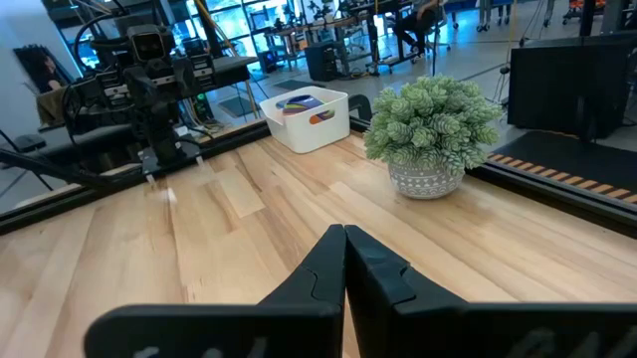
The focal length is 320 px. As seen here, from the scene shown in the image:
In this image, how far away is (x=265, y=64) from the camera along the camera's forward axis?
212.44 inches

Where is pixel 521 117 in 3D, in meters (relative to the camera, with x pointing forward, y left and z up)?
(2.353, -1.518, 0.468)

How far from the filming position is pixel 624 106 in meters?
2.015

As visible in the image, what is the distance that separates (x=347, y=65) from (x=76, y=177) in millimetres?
4922

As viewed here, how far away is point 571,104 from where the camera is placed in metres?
2.057

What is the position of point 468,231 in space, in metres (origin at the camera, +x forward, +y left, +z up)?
(0.347, -0.166, -0.054)

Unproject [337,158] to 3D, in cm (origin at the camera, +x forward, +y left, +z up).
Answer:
(58.2, -4.1, 4.1)

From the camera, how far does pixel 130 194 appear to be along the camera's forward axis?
0.651 metres

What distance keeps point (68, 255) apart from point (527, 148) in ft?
8.102

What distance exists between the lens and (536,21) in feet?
15.442

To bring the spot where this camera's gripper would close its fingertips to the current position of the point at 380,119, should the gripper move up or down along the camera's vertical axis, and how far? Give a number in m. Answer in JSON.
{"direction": "up", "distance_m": 0.095}

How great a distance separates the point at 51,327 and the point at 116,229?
0.642 ft

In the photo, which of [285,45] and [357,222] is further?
[285,45]

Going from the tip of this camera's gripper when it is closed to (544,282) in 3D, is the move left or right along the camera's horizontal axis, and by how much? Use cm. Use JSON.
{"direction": "right", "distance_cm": 18.6}

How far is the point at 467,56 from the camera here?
4.772 m

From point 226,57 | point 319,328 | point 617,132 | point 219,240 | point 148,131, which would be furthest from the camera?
point 617,132

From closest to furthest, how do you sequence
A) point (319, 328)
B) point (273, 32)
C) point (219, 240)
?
point (319, 328), point (219, 240), point (273, 32)

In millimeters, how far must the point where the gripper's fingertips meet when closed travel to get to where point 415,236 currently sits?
272

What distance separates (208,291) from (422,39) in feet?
17.634

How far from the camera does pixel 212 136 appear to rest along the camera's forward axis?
81.4cm

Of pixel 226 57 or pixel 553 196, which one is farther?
pixel 226 57

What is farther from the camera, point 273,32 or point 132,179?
point 273,32

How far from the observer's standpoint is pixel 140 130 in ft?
2.169

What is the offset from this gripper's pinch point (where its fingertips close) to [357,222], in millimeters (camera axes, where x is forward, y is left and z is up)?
(295, -43, -33)

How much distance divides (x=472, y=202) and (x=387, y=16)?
17.493ft

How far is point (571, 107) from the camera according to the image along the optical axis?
2.066 meters

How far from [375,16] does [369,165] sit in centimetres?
510.8
